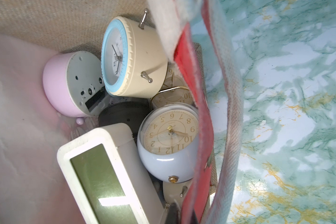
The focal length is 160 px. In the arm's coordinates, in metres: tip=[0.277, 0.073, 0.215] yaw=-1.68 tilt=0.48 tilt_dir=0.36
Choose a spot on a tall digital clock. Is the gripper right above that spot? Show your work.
Tall digital clock: at (107, 198)
Where the gripper would land: (188, 172)
Error right in the image ≈ -0.080 m
Error up in the image ≈ -0.026 m
Image right, in the arm's axes = (cos(yaw), sin(yaw)) = (cos(-1.68), sin(-1.68)) = (-0.109, -0.994)
Image up, in the arm's axes = (-sin(yaw), cos(yaw)) = (0.994, -0.109)
Move = error right × image right + error up × image up = -0.080 × (-0.109, -0.994) + (-0.026) × (0.994, -0.109) = (-0.017, 0.082) m
New position = tip + move = (0.277, 0.073) + (-0.017, 0.082) = (0.260, 0.155) m
Length of the move = √((-0.017)² + 0.082²) = 0.084 m
Lined up (within 0.02 m)? 0.084 ≥ 0.02, so no
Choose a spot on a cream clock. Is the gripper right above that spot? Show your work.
Cream clock: at (134, 56)
Where the gripper would land: (188, 172)
Error right in the image ≈ -0.055 m
Error up in the image ≈ 0.112 m
Image right, in the arm's axes = (cos(yaw), sin(yaw)) = (cos(-1.68), sin(-1.68)) = (-0.109, -0.994)
Image up, in the arm's axes = (-sin(yaw), cos(yaw)) = (0.994, -0.109)
Move = error right × image right + error up × image up = -0.055 × (-0.109, -0.994) + 0.112 × (0.994, -0.109) = (0.117, 0.042) m
New position = tip + move = (0.277, 0.073) + (0.117, 0.042) = (0.394, 0.115) m
Length of the move = √(0.117² + 0.042²) = 0.124 m
Lined up (within 0.02 m)? 0.124 ≥ 0.02, so no
